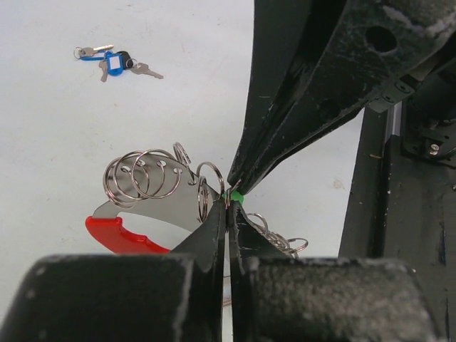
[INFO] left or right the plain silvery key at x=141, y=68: left
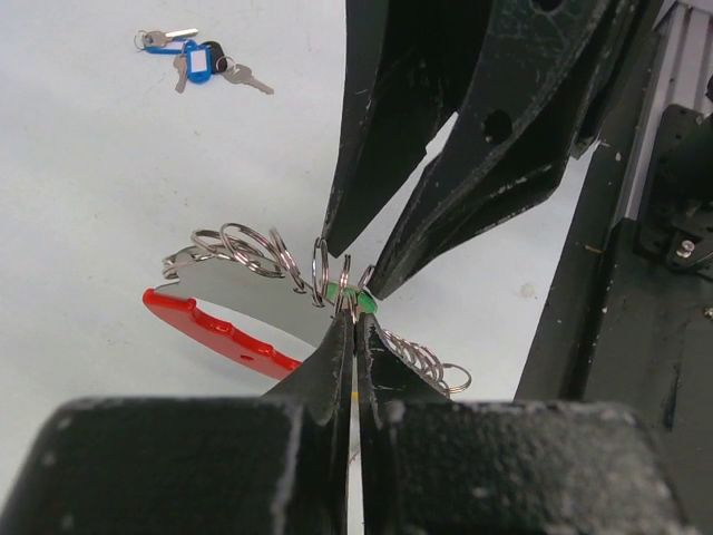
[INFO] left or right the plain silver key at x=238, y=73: left
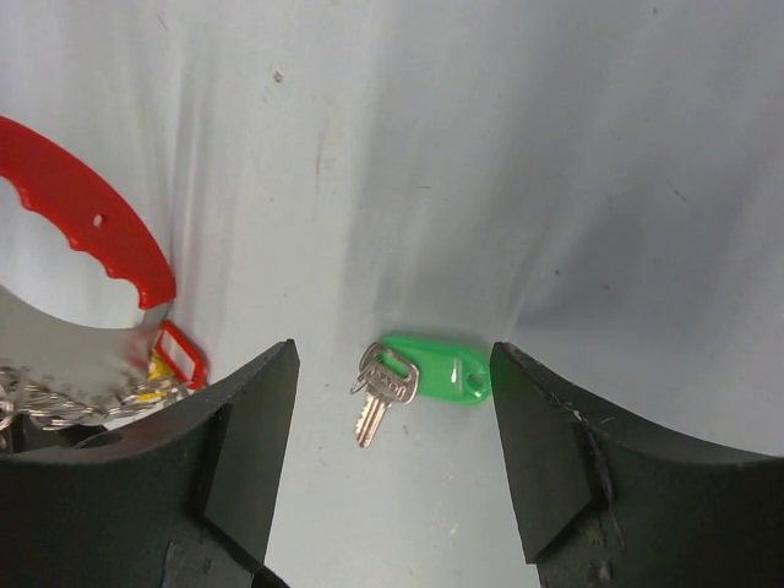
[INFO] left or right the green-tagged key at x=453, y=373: right
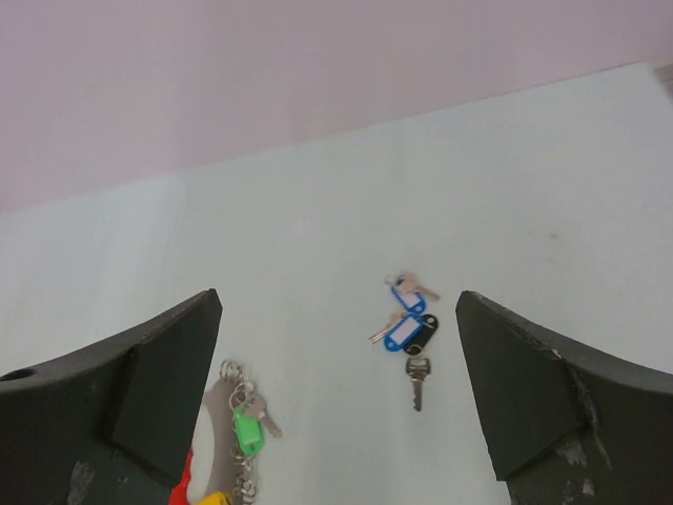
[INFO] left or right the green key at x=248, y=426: left
